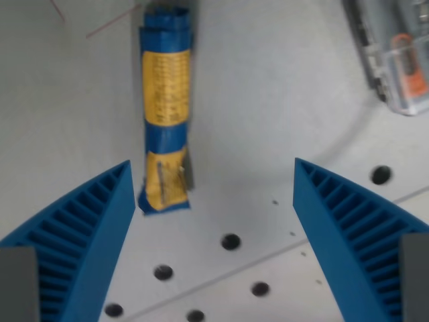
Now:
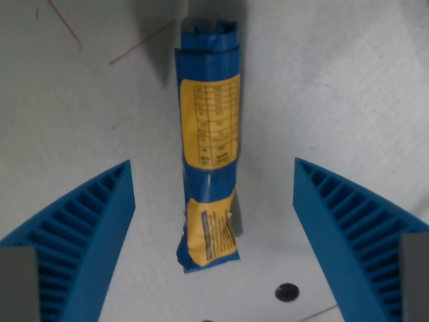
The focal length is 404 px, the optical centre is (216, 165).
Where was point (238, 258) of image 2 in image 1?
[188, 207]
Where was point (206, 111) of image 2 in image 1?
[161, 77]
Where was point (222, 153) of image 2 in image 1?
[174, 113]
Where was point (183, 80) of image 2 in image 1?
[144, 52]
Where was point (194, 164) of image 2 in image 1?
[152, 121]
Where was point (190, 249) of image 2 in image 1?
[148, 195]
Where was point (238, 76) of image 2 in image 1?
[188, 50]
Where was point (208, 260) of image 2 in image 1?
[162, 205]
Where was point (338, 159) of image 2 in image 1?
[272, 127]
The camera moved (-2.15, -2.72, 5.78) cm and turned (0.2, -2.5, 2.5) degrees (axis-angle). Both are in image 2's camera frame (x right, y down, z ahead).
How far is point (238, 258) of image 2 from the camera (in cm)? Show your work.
In image 1: (188, 207)
Lens distortion: small
Without the rotation = (188, 207) rotated by (-0.2, 2.5, -2.5) degrees = (208, 209)
Disparity in y = 209 - 258 = -49 px
Pixels from centre = 209 - 165 = 44 px
Depth = (focal length * move down - pixels from centre * move ahead) / disparity = (404 * (-2.72) - 44 * 5.78) / (-49) = (-1098.88 - 254.32) / (-49) = -1353.2 / (-49) = 27.6 cm
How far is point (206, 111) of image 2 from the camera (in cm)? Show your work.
In image 1: (161, 77)
Lens distortion: small
Without the rotation = (161, 77) rotated by (-0.2, 2.5, -2.5) degrees = (175, 81)
Disparity in x = 175 - 206 = -31 px
Pixels from centre = 175 - 216 = -41 px
Depth = (focal length * move right - pixels from centre * move ahead) / disparity = (404 * (-2.15) - (-41) * 5.78) / (-31) = (-868.6 - (-236.98)) / (-31) = -631.62 / (-31) = 20.4 cm
